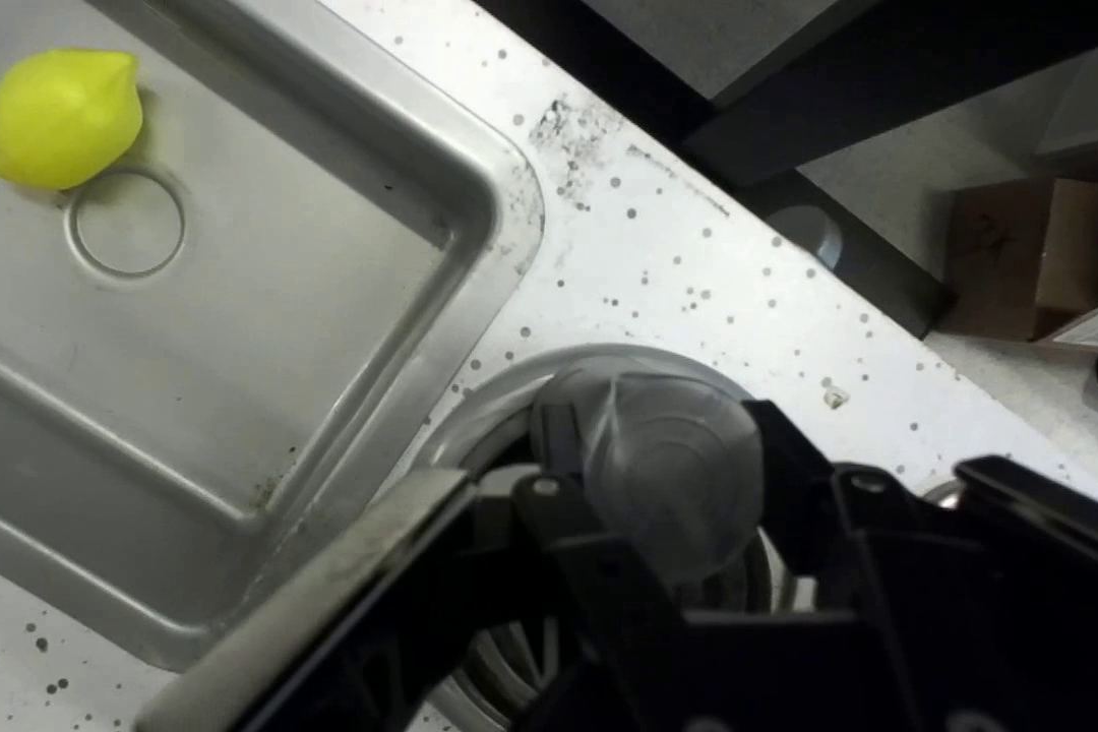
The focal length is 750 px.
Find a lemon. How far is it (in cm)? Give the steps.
Position in the image: (65, 118)
Opposite edges: (64, 49), (64, 188)
Size in the image = 188 - 49 = 139 px
Real size ≈ 4.7 cm
Depth = focal length * real size / size in the image = 750 * 4.7 / 139 = 25.4 cm
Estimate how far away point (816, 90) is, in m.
0.530
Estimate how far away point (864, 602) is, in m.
0.092
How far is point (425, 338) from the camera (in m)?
0.229
